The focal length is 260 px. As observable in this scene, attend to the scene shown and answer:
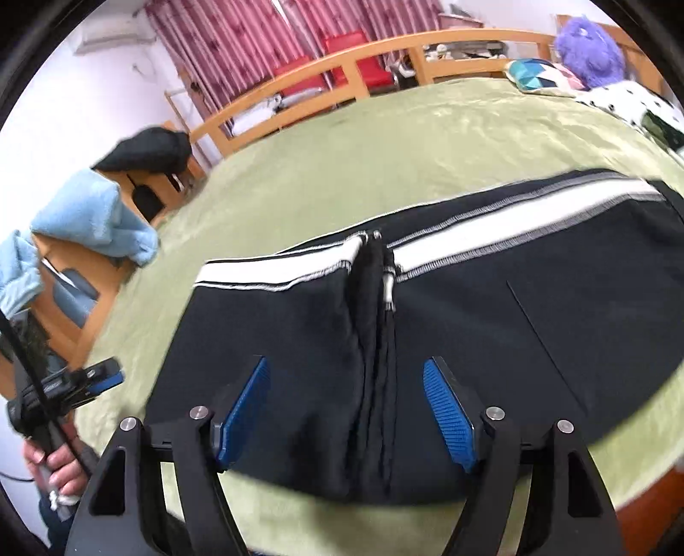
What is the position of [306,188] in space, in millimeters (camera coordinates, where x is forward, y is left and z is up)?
(484, 79, 199)

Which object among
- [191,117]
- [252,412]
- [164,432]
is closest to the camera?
[164,432]

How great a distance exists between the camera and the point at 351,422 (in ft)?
0.527

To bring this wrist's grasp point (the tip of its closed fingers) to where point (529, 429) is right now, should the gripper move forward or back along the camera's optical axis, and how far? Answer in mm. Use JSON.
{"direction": "back", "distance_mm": 66}

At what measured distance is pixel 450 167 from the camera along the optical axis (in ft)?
1.176

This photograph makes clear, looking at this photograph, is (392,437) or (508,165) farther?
(508,165)

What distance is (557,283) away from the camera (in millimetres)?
163

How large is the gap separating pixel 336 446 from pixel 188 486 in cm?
13.0

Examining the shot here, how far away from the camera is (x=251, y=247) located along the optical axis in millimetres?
410

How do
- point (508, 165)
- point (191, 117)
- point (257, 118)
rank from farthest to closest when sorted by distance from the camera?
point (191, 117) → point (257, 118) → point (508, 165)

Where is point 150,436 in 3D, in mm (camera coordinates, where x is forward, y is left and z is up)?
(58, 63, -47)

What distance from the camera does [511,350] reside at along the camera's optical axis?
15.6cm

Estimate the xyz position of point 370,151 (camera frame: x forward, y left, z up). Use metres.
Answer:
(0.503, -0.048, 0.294)

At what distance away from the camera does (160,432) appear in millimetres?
61

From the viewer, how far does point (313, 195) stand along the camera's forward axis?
45.0cm

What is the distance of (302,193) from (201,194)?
707 millimetres

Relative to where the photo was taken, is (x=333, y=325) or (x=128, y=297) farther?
(x=128, y=297)

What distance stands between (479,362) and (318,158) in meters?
0.590

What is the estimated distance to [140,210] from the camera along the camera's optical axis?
806 mm

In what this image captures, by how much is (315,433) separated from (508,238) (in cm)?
22.6

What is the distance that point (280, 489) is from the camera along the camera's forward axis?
0.160 meters

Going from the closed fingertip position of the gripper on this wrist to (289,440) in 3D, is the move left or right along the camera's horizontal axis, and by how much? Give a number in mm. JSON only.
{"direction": "left", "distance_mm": 44}

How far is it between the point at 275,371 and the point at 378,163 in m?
0.406

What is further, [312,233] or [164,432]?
[312,233]

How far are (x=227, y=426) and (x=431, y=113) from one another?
77.7 cm

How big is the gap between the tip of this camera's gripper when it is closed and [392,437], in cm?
6.7

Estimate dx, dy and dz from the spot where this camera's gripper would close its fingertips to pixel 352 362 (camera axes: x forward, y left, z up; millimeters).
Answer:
(58, -2, -14)
